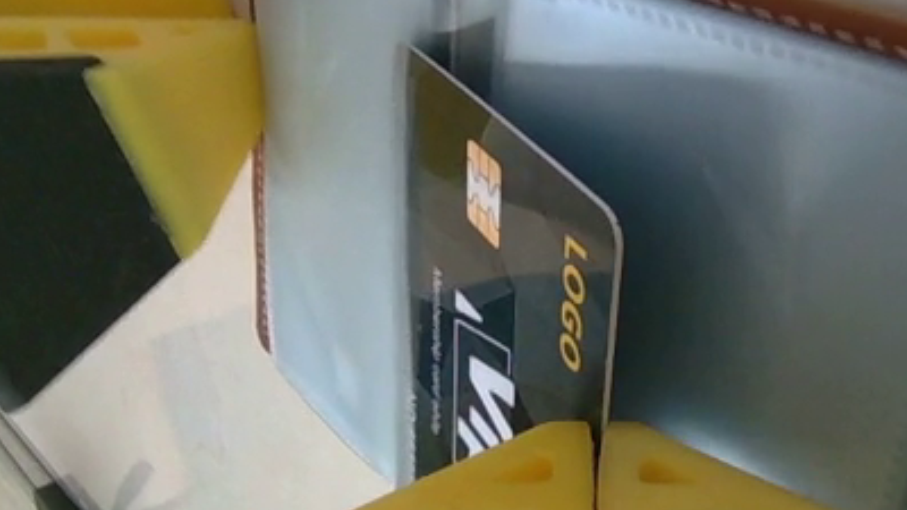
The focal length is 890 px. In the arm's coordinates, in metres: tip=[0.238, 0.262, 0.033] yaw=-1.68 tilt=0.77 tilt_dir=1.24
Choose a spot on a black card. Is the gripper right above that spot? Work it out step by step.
Black card: at (513, 286)
Going straight down, the gripper lands at: (689, 408)
Gap right in the image ≈ -0.020 m
Gap up in the image ≈ 0.012 m
Image right, in the arm's axes = (cos(yaw), sin(yaw)) = (cos(-1.68), sin(-1.68)) = (-0.109, -0.994)
Image up, in the arm's axes = (-sin(yaw), cos(yaw)) = (0.994, -0.109)
Move = gap right · image right + gap up · image up = -0.020 · (-0.109, -0.994) + 0.012 · (0.994, -0.109) = (0.014, 0.019) m
Target = tip + move = (0.238, 0.262) + (0.014, 0.019) = (0.252, 0.281) m
Length of the move = √(0.014² + 0.019²) = 0.024 m
Lined up (within 0.02 m)? 0.024 ≥ 0.02, so no
